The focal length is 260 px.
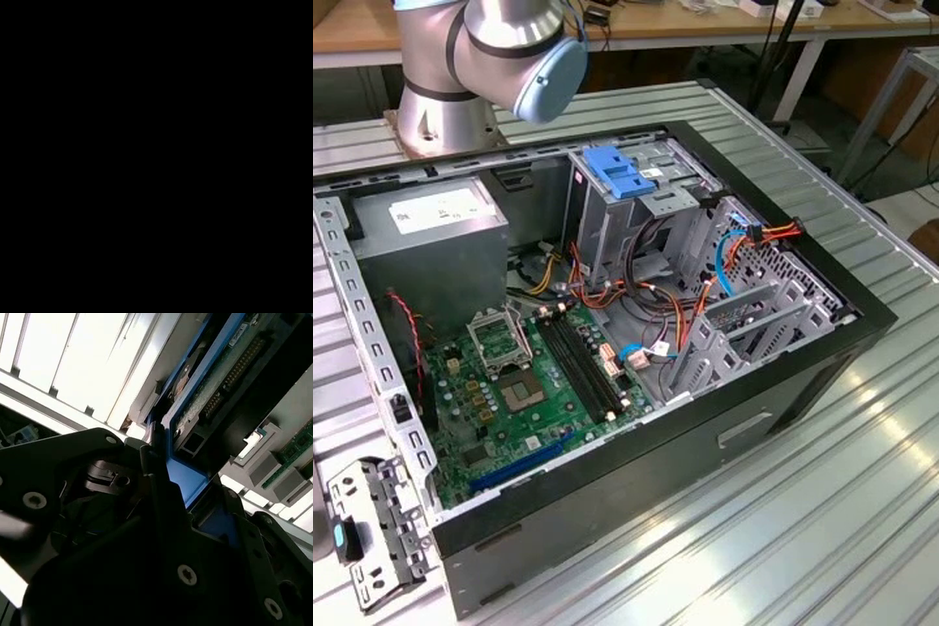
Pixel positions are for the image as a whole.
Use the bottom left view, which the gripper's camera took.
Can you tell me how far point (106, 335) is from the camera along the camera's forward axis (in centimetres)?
23.0

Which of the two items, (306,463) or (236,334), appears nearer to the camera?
(236,334)

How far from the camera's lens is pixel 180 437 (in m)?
0.133

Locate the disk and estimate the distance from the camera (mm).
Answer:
(224, 381), 115 mm

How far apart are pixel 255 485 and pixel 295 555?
6.80 inches

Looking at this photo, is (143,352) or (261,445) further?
(261,445)

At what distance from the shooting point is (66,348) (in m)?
0.237

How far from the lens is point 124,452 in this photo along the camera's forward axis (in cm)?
11.5

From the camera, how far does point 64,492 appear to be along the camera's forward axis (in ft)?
0.309

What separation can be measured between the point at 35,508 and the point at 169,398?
161mm

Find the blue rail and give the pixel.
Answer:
(179,479)

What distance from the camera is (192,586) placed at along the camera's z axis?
0.064m

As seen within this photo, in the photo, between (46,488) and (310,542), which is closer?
(46,488)

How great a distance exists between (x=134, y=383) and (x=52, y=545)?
0.684ft

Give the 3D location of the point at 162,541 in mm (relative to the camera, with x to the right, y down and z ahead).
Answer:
(2, 20, 71)

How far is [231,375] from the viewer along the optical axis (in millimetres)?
113

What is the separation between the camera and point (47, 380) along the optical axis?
0.253 m

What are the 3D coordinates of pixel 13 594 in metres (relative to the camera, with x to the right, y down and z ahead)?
(-0.035, 0.031, 0.063)

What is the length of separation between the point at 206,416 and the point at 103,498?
0.199 ft
